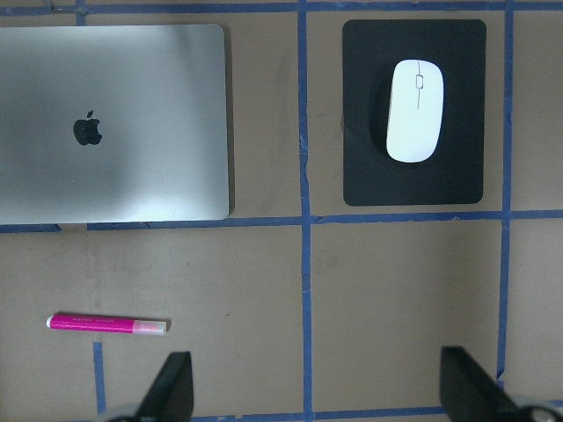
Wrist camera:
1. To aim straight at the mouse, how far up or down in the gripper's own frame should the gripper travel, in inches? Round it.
Up 6 inches
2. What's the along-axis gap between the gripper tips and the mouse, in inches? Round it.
~12 inches
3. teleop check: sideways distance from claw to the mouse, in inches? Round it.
Right 5 inches
